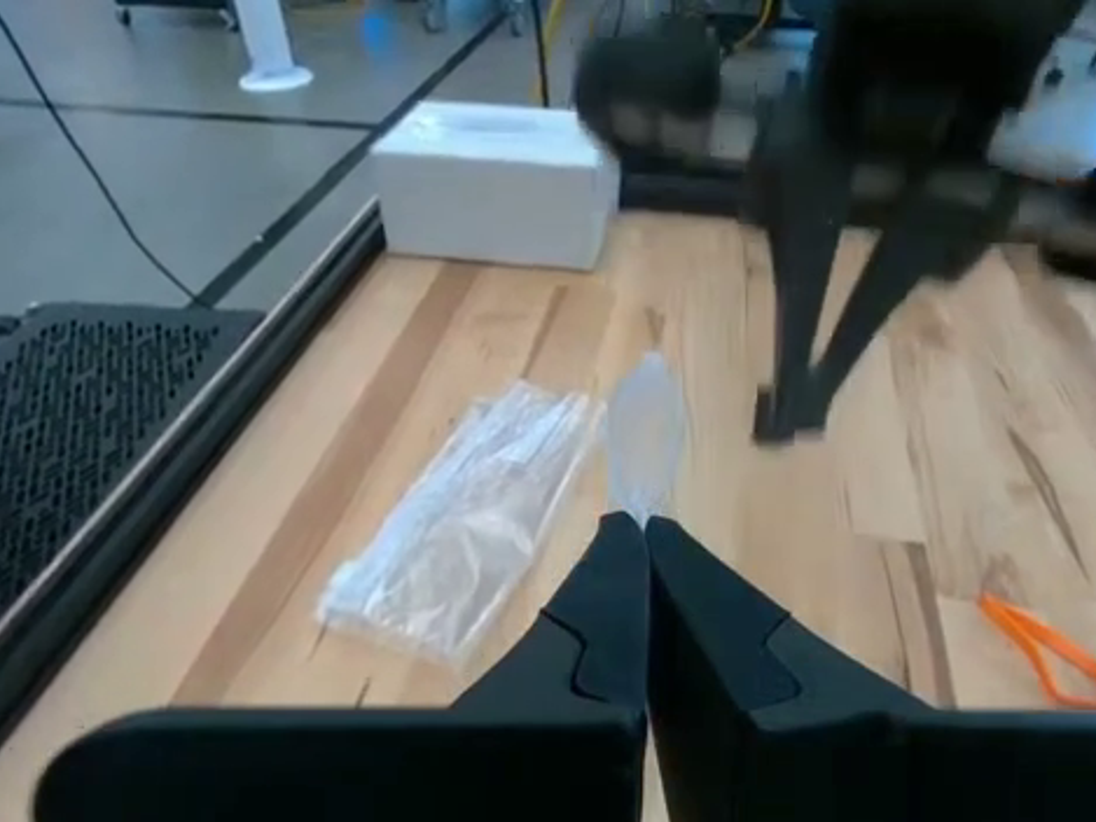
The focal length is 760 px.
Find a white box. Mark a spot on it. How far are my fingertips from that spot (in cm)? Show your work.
Where the fingertips would meet: at (647, 560), depth ≈ 11.0 cm
White box: at (494, 173), depth ≈ 50.8 cm
Ahead = object depth - fingertip depth = 50.8 - 11.0 = 39.8 cm
Right of the fingertips ≈ -6.6 cm
Down from the fingertips ≈ -19.0 cm
Straight-line distance = √(ahead² + right² + down²) = √(39.8² + (-6.6)² + (-19.0)²) = 44.6 cm
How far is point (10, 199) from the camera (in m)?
2.37
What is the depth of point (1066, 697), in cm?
29.6
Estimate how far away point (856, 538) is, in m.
0.36
